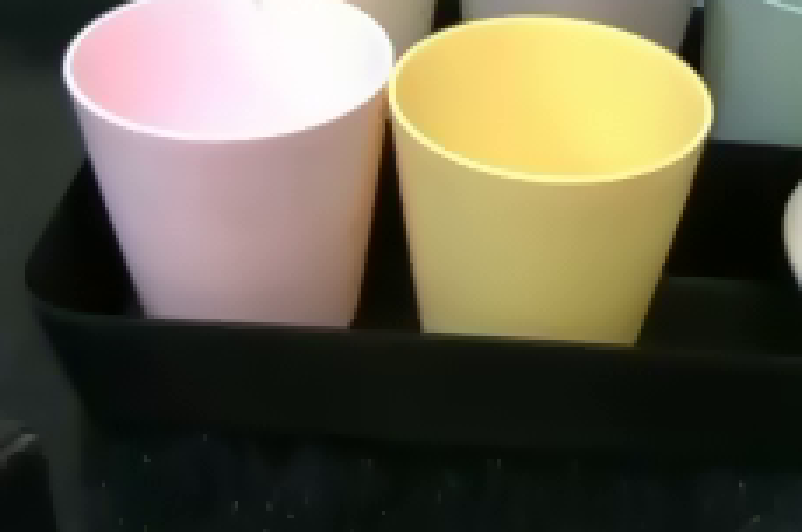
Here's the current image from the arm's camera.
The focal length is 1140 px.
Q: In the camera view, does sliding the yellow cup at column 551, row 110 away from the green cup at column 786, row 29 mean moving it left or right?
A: left
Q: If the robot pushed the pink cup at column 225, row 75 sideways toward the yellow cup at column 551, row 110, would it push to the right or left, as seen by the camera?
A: right
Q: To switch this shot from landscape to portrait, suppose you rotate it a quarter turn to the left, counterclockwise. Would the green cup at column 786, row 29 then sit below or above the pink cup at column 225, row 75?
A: above
